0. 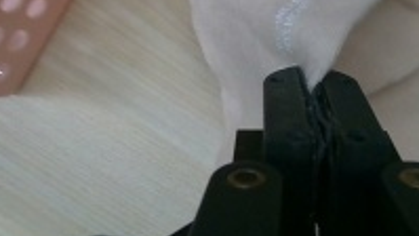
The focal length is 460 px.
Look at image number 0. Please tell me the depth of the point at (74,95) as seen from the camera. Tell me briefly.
Approximately 20.8cm.
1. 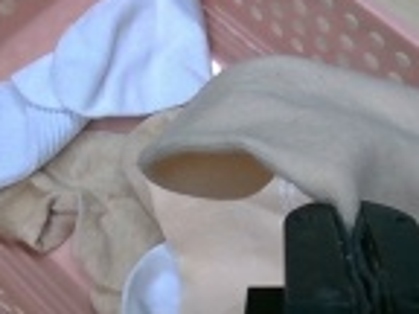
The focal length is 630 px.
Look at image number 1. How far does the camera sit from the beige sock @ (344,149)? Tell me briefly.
Maybe 12.5cm.
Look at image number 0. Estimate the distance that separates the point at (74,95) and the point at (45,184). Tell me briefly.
Roughly 4.1cm.
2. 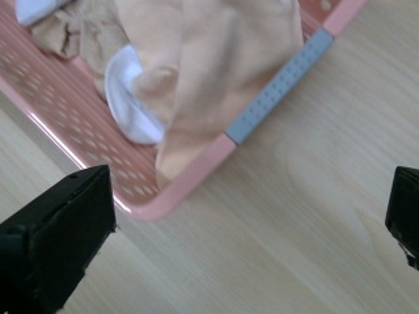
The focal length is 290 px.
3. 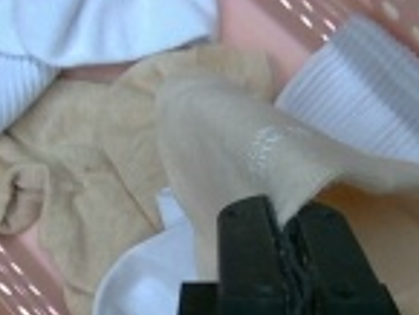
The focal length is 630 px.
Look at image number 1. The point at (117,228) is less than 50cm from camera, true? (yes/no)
yes
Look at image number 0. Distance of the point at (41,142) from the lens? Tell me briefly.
About 21.3cm from the camera.
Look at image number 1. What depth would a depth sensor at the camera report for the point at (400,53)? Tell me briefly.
Around 27.8cm.
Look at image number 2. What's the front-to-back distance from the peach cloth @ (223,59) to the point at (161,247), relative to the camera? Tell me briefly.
Looks like 4.1cm.
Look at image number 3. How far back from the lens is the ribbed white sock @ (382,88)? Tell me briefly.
24.3cm.
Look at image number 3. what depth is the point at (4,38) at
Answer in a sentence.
The depth is 26.5cm.
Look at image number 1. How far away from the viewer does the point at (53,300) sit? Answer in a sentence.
The depth is 32.1cm.
